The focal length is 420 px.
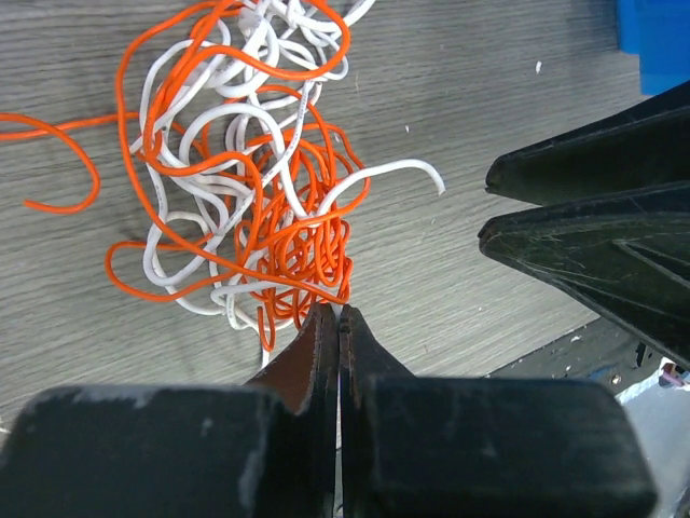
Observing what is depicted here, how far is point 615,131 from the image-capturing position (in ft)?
0.419

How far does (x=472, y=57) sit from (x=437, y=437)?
194mm

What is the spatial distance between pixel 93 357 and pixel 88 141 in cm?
8.0

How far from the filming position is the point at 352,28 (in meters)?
0.158

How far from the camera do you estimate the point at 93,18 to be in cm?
12.3

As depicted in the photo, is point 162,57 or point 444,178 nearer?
point 162,57

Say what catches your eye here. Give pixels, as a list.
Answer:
- knot (260, 162)

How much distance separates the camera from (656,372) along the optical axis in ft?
1.379

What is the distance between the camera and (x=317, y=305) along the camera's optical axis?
0.454ft

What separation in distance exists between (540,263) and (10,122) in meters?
0.163

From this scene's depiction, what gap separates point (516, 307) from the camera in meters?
0.273

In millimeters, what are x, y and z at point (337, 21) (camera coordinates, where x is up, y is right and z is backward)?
(78, -3, -136)

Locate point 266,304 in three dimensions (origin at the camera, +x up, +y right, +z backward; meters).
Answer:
(-0.016, -0.030, -0.159)

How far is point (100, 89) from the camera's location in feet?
0.425

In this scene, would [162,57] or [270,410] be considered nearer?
[270,410]

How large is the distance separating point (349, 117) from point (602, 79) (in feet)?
0.516

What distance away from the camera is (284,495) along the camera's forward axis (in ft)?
0.142

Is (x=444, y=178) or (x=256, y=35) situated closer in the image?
(x=256, y=35)
